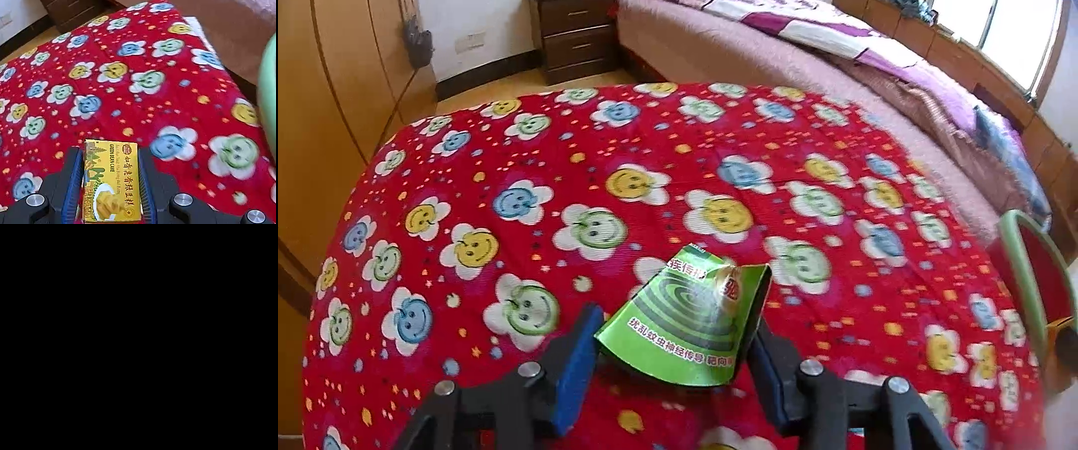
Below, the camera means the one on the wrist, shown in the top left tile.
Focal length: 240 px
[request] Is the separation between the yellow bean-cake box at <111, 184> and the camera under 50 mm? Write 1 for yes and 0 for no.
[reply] 0
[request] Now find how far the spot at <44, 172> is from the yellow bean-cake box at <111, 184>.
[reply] 139 mm
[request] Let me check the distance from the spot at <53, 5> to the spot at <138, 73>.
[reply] 1601 mm
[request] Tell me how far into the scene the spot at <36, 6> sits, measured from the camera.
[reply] 1779 mm
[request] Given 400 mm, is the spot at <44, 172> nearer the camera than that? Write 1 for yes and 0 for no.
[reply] 1
